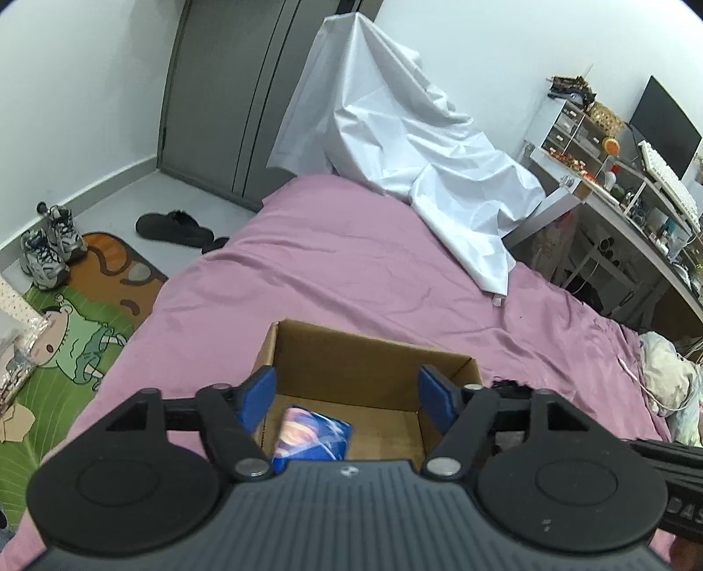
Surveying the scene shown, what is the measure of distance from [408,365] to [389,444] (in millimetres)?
77

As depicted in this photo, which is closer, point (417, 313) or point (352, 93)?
point (417, 313)

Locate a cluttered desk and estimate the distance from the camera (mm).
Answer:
[615, 185], 753 mm

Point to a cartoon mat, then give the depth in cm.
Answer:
[74,333], 61.9 cm

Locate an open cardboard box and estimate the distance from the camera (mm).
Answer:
[374, 351], 229 mm

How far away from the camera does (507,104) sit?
31.88 inches

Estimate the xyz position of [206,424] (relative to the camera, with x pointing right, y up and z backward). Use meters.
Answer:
(-0.037, -0.034, -0.075)

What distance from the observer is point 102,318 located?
68.8 cm

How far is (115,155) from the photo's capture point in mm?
975

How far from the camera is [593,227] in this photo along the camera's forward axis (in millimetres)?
874

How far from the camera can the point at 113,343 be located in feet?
2.16

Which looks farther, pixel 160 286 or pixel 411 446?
pixel 160 286

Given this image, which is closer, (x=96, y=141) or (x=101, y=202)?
(x=96, y=141)

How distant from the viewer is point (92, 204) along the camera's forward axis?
94.5 centimetres

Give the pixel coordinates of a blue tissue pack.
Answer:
[313,439]

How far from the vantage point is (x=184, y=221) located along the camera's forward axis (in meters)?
1.01

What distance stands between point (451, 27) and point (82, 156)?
51.72 inches

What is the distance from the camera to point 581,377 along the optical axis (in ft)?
1.34

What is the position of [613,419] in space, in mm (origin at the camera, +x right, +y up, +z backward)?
(428, -203, -367)

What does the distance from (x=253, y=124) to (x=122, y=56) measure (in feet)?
1.99

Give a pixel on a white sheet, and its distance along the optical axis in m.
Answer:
(408, 145), 0.693 m

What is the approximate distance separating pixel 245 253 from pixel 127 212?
39.27 inches
